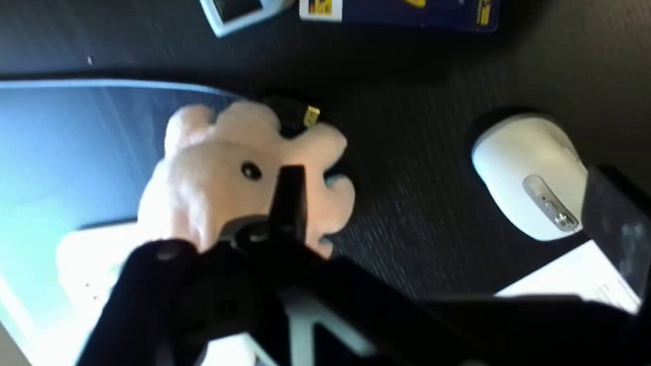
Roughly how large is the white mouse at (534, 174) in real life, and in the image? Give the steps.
Actual size ≈ 8.5 cm
Opposite edges: (502, 121), (571, 234)
Apparent size = sqrt((571 - 502)^2 + (234 - 121)^2) = 132 px
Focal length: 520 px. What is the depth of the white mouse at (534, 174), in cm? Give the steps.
Distance from the camera = focal length * actual size / apparent size = 520 * 8.5 / 132 = 33.5 cm
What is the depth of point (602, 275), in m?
0.378
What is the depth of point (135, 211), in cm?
46.8
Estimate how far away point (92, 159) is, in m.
0.458
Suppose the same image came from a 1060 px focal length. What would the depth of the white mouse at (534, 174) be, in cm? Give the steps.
Distance from the camera = focal length * actual size / apparent size = 1060 * 8.5 / 132 = 68.3 cm
